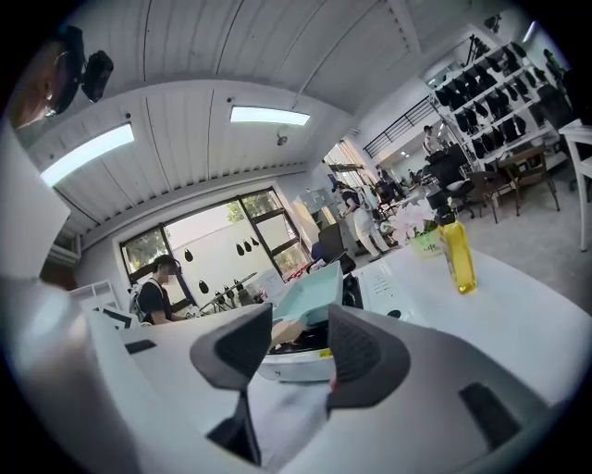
What is the distance between the pan at (314, 291) and the spot at pixel (320, 153), measured point to point?
3.89 m.

Please report the distance between the lens and the spot at pixel (209, 297).
2.21 m.

The pan at (314, 291): less than 0.87 m from camera?
Yes.

